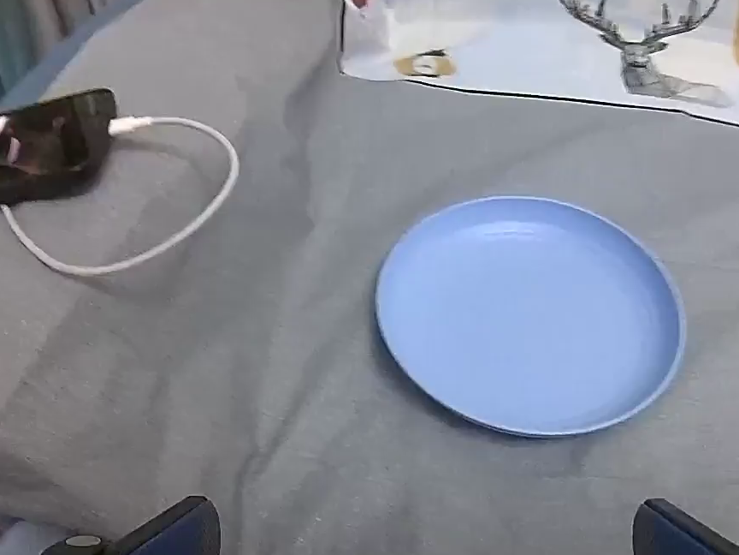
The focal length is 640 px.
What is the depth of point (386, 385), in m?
0.382
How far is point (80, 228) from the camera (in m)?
0.261
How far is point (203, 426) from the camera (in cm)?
31.7
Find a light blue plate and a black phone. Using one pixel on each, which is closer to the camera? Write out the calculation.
Light blue plate: at (527, 316), depth ~ 41.3 cm
Black phone: at (47, 150), depth ~ 26.3 cm
Compare the depths: 26.3 < 41.3
Answer: black phone
